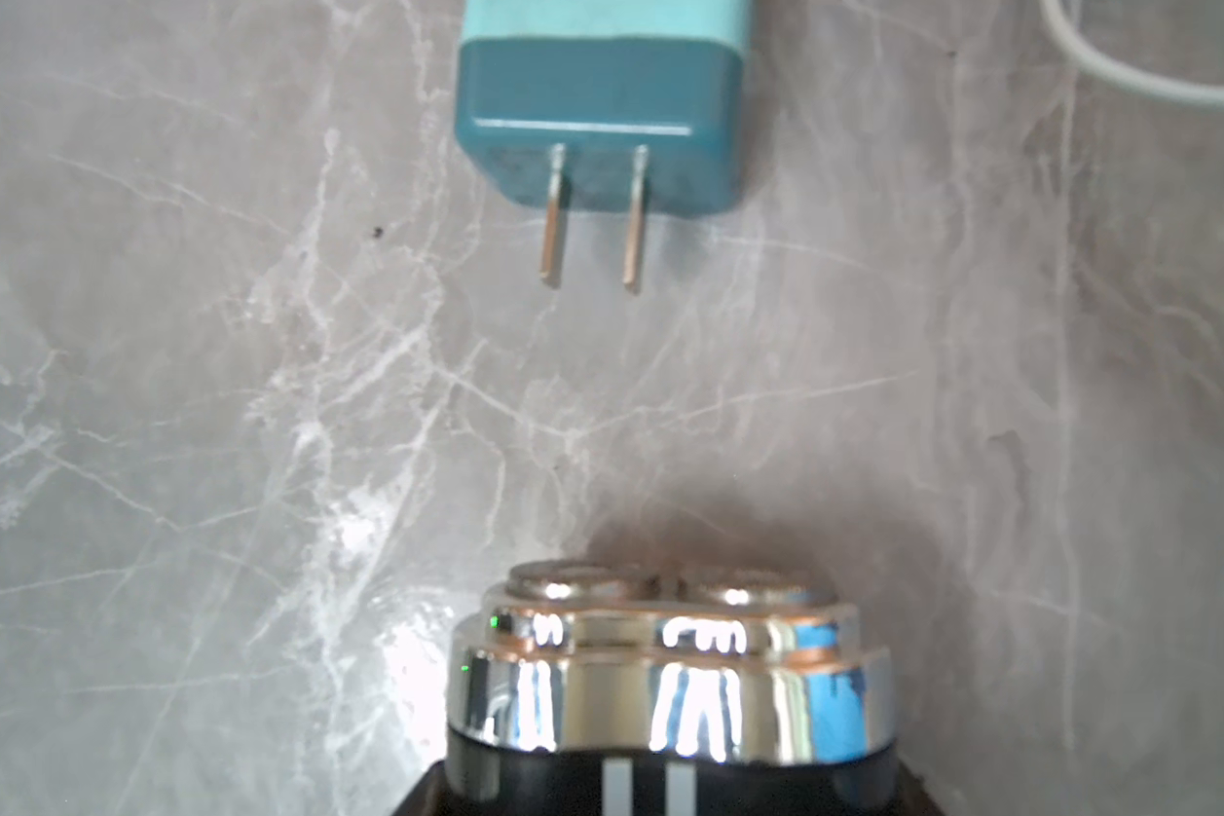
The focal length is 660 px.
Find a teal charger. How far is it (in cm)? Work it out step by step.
Location: (605, 37)
Edge pixels: (459, 55), (742, 73)
Size in the image = √((742 - 459)² + (73 - 55)²) = 284 px
Physical size ≈ 4.0 cm
Depth = focal length × physical size / size in the image = 660 × 4.0 / 284 = 9.3 cm
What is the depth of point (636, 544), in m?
0.108
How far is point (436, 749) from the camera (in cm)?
10.8
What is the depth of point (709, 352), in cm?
11.0
